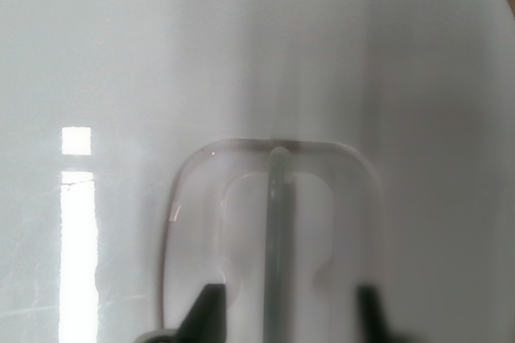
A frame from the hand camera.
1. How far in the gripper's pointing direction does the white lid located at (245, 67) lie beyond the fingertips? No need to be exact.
around 4 centimetres
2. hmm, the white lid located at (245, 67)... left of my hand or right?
left
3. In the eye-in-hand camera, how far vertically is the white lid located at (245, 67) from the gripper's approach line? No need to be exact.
up: 9 centimetres
